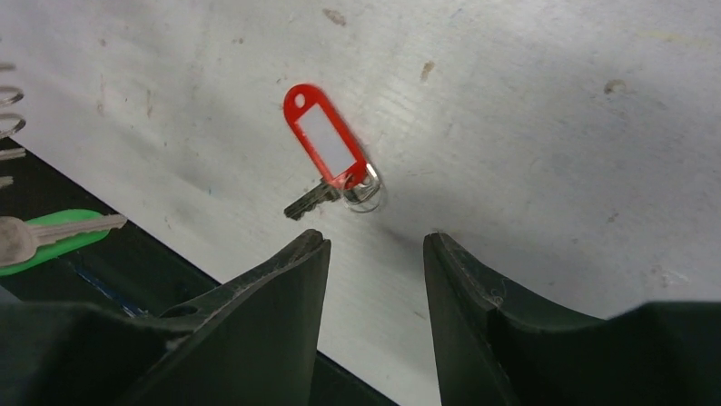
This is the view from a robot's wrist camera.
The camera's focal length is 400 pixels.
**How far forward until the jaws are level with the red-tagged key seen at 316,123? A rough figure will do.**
Moving straight along its axis, the tool tip reaches the level of the red-tagged key seen at 316,123 after 2 in.

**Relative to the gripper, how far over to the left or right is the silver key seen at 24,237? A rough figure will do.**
To be in line with the silver key seen at 24,237, the fingertips should slide 5 in to the left.

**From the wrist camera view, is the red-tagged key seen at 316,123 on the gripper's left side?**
Yes

